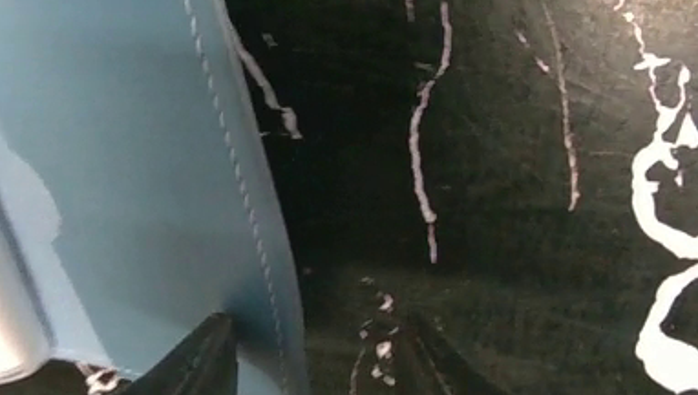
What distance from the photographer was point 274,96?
150 mm

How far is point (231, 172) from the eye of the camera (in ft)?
0.510

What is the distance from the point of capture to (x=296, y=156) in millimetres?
157

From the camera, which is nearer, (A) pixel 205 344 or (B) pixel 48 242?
(A) pixel 205 344

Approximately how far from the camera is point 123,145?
0.514 feet

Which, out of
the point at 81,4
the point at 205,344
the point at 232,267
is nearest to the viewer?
the point at 205,344

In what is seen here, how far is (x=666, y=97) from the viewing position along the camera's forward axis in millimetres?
142

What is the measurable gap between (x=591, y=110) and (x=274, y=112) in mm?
58

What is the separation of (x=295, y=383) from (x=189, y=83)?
2.95 inches

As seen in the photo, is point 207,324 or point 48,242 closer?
point 207,324

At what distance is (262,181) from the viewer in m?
0.159

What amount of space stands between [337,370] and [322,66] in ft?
0.248

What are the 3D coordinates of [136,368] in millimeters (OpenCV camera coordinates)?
(-51, 41, 188)

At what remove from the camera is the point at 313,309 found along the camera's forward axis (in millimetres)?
177

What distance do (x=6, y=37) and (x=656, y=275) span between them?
0.136 m

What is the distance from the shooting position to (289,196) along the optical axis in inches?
6.36

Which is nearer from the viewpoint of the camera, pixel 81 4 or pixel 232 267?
pixel 81 4

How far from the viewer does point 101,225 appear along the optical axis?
0.167m

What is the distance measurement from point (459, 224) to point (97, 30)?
3.10 inches

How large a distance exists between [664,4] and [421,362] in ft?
0.236

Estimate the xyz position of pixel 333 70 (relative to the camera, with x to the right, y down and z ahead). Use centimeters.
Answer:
(-0.3, -2.3, 14.6)

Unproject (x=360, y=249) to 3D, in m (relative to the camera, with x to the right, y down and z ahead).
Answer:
(0.002, 0.011, 0.166)

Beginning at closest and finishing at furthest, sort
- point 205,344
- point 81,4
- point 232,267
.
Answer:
1. point 205,344
2. point 81,4
3. point 232,267
